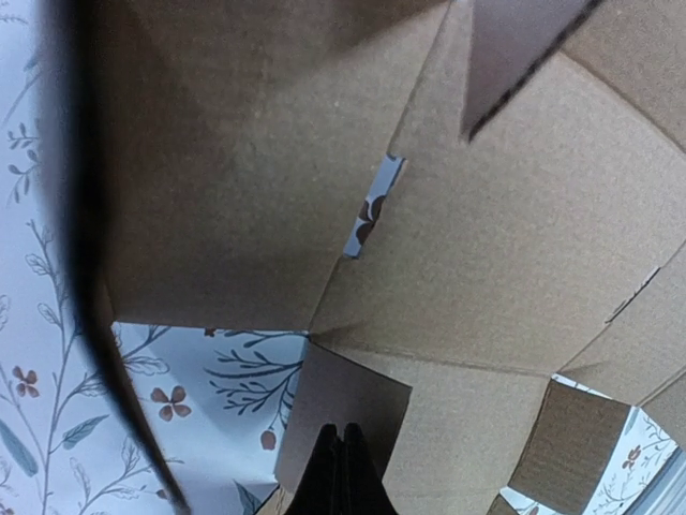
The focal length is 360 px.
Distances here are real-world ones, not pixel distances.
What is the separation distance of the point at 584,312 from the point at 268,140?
11.6cm

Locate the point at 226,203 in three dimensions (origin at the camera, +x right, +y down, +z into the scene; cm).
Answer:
(-2.6, -1.1, 8.1)

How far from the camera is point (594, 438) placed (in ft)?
0.360

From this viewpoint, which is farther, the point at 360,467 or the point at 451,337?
the point at 451,337

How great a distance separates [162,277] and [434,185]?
0.077m

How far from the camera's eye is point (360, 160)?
76 mm

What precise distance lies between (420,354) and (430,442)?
0.038 m

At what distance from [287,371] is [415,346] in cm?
4.3

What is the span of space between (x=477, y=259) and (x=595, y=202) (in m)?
0.036

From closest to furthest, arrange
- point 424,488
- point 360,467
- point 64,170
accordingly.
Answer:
point 360,467, point 64,170, point 424,488

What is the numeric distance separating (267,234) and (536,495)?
6.12 inches

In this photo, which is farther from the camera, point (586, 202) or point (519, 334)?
point (519, 334)

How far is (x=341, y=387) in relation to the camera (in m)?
0.100

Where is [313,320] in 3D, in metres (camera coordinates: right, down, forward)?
(-0.008, 0.021, 0.110)

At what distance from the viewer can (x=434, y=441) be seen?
0.401 feet

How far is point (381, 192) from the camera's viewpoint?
8.0 cm

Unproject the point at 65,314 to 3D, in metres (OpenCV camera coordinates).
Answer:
(-0.094, 0.022, 0.100)

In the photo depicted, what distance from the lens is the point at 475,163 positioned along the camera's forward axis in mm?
73

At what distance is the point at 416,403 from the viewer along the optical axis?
120 mm

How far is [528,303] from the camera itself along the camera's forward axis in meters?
0.104

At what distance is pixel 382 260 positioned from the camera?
0.093 meters

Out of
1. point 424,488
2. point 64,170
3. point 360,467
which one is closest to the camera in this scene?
point 360,467

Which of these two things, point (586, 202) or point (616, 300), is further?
point (616, 300)
